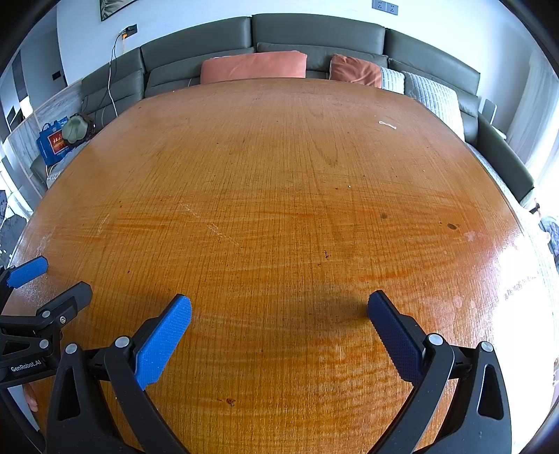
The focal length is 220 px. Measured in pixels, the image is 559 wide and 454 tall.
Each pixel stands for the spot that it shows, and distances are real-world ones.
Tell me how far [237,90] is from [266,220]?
0.331 m

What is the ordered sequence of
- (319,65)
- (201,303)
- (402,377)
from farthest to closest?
(319,65), (201,303), (402,377)

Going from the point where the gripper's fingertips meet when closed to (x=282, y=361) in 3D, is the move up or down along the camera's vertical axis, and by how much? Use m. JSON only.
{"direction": "down", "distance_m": 0.023}

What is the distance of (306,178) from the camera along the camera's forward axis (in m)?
0.166

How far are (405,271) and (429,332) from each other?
0.042 m

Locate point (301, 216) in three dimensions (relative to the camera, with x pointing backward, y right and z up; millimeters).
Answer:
(-142, 15, 13)

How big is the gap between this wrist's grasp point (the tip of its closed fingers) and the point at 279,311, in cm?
2.4

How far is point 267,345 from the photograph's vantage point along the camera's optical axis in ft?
0.311

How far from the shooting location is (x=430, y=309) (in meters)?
0.100

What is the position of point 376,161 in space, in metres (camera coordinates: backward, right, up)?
(-0.185, 0.094, 0.072)

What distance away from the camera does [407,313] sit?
10.1 cm

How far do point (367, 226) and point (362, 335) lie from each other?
7.3cm

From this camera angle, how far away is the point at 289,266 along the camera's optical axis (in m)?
0.121

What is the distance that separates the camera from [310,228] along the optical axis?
13.7cm

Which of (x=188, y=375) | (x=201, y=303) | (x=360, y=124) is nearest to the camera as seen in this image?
(x=188, y=375)

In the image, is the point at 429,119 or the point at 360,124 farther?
the point at 429,119

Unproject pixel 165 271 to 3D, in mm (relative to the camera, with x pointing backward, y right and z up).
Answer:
(-117, -70, -22)

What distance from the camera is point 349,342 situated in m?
0.094

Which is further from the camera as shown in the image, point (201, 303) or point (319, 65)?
point (319, 65)

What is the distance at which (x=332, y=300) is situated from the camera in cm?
10.8

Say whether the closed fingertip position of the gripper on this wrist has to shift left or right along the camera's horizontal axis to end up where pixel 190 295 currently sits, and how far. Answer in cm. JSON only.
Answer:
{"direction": "left", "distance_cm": 5.1}

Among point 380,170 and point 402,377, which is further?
point 380,170

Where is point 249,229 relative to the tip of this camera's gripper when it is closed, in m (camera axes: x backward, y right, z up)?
(-0.007, -0.020, 0.041)

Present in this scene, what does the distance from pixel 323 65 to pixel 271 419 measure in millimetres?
1262

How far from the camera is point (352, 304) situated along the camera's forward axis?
0.349 feet

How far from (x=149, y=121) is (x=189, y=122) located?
0.105 meters

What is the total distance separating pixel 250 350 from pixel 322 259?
65 millimetres
